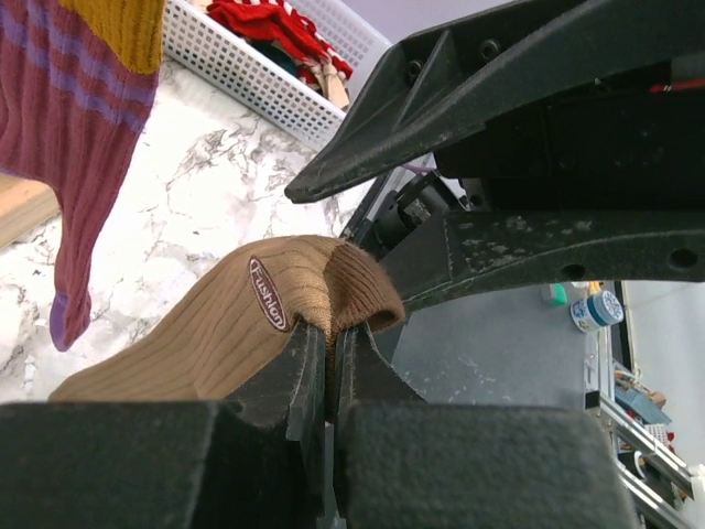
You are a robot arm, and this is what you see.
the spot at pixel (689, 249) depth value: 0.14 meters
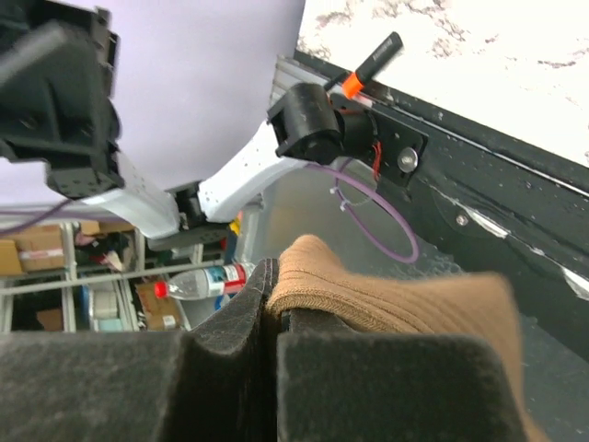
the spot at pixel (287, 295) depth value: 0.10 meters
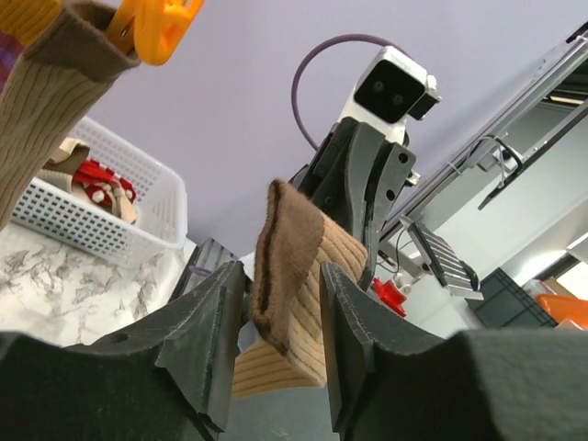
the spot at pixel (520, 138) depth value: 3.11 meters
